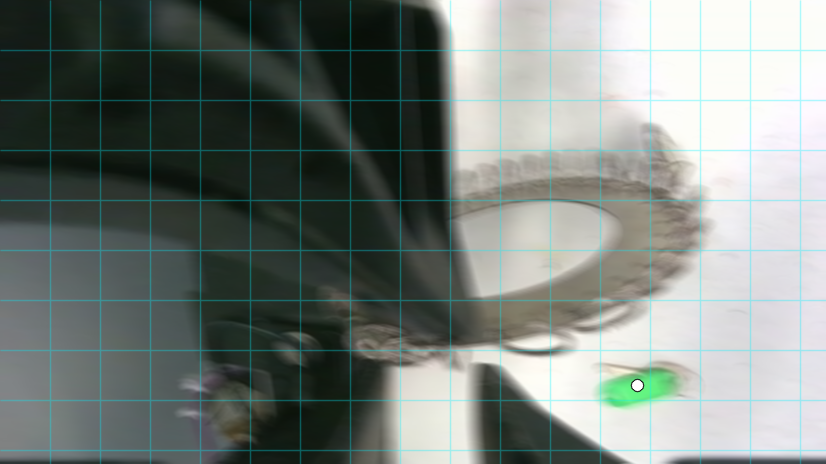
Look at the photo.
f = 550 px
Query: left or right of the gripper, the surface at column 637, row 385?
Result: Right
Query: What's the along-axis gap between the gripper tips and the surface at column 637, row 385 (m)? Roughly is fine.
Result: 0.11 meters
